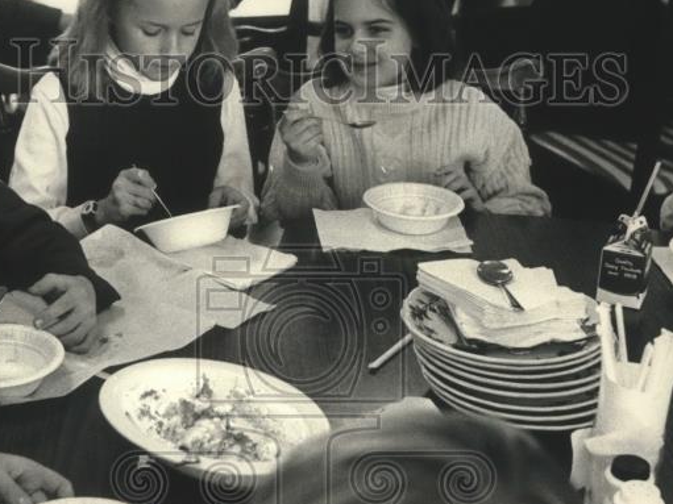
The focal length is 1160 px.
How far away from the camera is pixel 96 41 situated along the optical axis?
7.26ft

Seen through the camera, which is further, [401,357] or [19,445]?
[401,357]

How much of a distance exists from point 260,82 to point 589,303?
1295mm

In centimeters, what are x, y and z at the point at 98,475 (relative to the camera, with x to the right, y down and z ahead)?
(-27, 26, 134)

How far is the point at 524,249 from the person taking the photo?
2.00 meters

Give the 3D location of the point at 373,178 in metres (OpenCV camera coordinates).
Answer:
(0.08, -0.16, 2.46)

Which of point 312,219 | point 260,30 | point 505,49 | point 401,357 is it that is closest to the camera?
point 401,357

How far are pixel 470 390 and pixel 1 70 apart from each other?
52.0 inches

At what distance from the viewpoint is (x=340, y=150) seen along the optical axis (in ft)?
8.04

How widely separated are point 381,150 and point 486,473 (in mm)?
1178

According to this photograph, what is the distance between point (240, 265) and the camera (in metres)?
1.87

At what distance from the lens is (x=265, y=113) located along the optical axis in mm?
2825

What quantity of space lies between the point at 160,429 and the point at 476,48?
2540 mm

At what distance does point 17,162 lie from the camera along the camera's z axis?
222cm

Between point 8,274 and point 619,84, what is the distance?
2427mm

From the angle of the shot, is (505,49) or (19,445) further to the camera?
(505,49)

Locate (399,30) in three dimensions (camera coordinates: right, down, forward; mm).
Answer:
(126, -442, 2326)

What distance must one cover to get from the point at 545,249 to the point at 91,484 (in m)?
0.97

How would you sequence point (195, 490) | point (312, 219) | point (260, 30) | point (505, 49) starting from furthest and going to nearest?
point (505, 49) → point (260, 30) → point (312, 219) → point (195, 490)

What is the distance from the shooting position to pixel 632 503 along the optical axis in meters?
1.20

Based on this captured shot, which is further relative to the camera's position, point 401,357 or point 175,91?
point 175,91

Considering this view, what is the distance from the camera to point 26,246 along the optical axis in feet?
6.02

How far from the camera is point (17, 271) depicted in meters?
1.83
